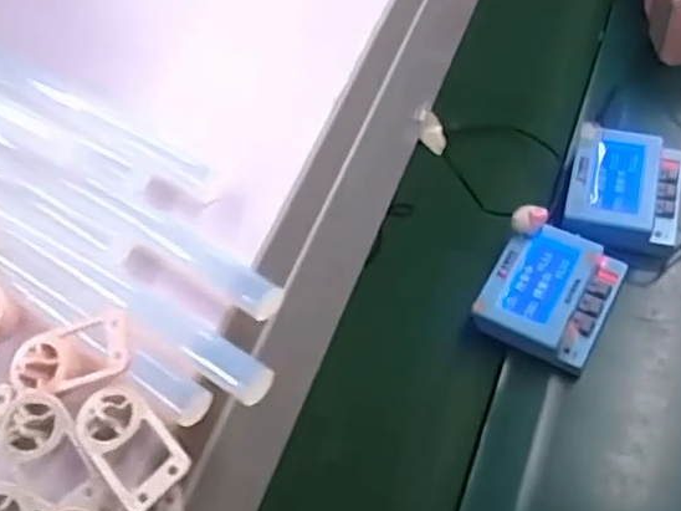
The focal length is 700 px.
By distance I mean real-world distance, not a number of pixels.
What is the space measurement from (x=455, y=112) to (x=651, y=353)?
0.309m

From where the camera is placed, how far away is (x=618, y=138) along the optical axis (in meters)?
0.597

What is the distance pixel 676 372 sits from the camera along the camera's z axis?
0.544 meters

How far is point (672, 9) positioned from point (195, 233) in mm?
616

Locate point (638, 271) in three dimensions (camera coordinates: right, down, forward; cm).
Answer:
(26.9, 1.5, 59.8)

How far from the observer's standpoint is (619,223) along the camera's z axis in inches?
22.29

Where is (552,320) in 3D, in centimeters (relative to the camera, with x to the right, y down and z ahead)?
(17.1, 5.1, 54.4)

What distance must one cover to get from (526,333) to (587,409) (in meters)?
0.080

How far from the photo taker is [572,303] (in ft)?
1.777

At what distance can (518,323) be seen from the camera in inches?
21.75

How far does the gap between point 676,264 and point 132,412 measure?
1.843 feet

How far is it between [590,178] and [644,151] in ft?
0.186

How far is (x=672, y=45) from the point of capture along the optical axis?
64.4cm

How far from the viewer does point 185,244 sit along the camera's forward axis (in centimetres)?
15.4

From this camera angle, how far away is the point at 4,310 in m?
0.150

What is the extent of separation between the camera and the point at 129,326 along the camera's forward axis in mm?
139

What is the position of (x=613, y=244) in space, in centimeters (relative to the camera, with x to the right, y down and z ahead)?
(23.8, -1.0, 58.0)

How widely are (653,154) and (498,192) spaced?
215mm

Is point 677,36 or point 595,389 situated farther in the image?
point 677,36
